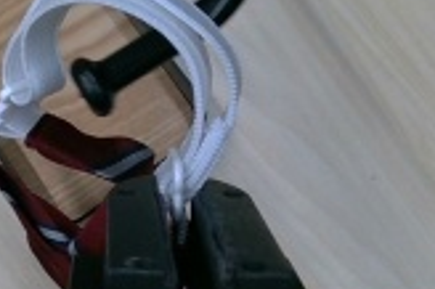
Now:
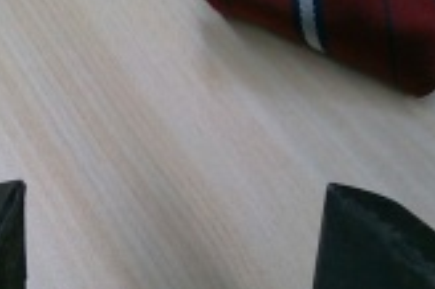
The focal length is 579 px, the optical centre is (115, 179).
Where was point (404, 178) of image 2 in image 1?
out of view
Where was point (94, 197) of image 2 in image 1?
out of view
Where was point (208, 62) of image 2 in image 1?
out of view
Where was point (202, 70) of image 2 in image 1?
out of view
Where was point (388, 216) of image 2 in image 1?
on the gripper
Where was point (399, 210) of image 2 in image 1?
on the gripper
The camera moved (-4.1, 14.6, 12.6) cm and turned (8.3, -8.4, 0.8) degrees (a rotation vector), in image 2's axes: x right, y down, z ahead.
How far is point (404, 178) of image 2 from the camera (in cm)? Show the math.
In image 1: out of view, so can't triangulate
Depth ≈ 15.3 cm
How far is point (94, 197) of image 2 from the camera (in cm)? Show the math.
In image 1: out of view, so can't triangulate
Depth ≈ 16.4 cm
